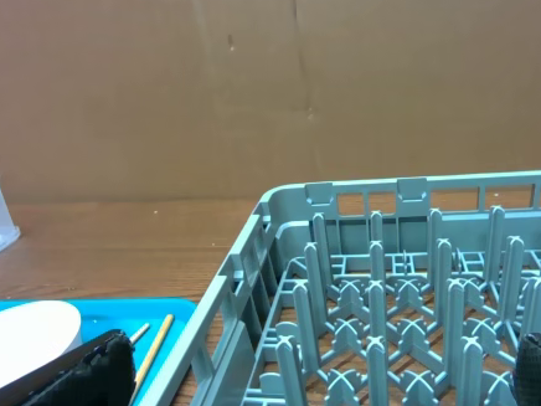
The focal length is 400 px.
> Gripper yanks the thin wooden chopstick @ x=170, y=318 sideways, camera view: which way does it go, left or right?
right
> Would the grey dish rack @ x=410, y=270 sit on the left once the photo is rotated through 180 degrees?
yes
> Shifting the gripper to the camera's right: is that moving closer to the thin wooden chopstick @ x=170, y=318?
no
